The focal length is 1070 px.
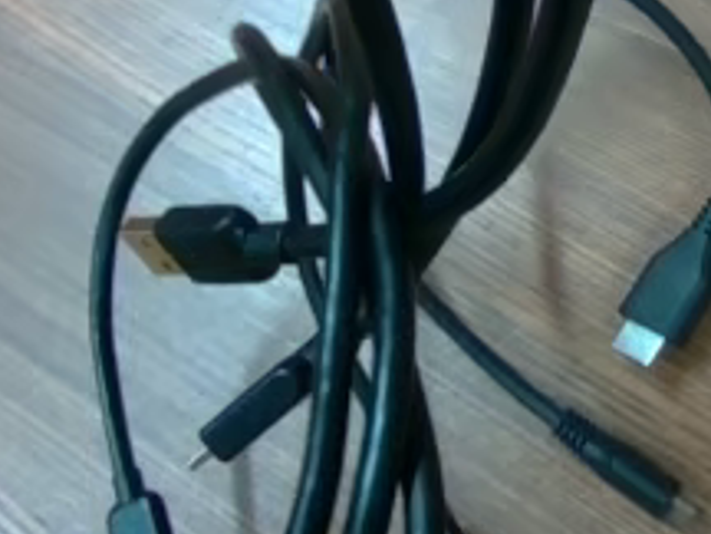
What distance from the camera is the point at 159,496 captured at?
334 millimetres

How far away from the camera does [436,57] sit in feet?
1.12

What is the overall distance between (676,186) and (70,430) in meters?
0.20

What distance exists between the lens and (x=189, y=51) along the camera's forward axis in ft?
1.23

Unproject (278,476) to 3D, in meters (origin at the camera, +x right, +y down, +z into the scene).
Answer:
(-0.021, 0.061, 0.323)

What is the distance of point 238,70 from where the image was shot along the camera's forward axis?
36.1 centimetres

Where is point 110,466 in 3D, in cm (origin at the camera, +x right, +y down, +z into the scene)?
(-7.2, 6.0, 34.2)

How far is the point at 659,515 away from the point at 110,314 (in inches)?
7.13

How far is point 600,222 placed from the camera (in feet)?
1.01

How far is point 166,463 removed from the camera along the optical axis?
33.6 cm

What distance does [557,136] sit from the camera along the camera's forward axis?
1.053ft

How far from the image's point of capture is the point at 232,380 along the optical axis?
0.34 metres

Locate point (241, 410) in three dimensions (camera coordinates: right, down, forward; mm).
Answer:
(-31, 41, 319)

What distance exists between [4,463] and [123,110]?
11.9cm

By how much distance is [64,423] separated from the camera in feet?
1.16
